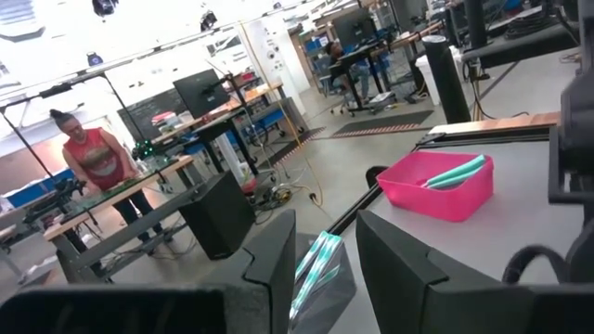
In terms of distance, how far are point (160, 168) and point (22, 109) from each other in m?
2.124

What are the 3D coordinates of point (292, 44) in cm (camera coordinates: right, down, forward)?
(-12.4, -225.2, 540.9)

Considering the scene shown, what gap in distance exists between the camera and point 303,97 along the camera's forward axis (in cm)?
564.6

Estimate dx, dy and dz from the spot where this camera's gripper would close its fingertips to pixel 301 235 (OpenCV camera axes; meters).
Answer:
(-0.008, 0.092, 0.404)

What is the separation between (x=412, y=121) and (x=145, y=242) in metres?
3.261

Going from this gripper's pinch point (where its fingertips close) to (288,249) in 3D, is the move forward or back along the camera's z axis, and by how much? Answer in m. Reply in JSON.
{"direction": "back", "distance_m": 0.032}

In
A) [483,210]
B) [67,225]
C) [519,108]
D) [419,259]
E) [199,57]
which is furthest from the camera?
[199,57]

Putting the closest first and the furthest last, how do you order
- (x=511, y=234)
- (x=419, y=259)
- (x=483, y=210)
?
(x=419, y=259)
(x=511, y=234)
(x=483, y=210)

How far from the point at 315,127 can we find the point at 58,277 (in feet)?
13.592

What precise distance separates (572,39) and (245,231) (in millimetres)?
2488

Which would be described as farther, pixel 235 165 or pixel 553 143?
pixel 235 165

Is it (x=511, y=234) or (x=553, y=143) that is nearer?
(x=553, y=143)

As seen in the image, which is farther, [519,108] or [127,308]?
[519,108]

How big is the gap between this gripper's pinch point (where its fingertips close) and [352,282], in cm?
38.4

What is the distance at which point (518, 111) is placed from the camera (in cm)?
262.8

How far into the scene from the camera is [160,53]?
4.657 m

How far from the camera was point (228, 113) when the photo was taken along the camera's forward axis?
3530mm

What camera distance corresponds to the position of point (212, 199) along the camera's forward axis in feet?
8.068

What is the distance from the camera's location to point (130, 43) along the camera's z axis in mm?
4320

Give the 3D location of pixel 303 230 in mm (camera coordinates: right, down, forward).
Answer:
(27, 488, 2420)

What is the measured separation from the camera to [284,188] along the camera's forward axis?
3.328 metres

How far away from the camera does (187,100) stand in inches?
119.01

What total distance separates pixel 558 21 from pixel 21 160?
522.3 cm

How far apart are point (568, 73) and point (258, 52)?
4231 millimetres

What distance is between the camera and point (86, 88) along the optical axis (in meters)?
3.778

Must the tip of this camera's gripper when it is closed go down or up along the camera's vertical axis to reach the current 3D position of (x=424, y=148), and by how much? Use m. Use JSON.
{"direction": "up", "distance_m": 0.074}

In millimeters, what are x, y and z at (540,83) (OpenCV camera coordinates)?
(2408, -868, 2971)
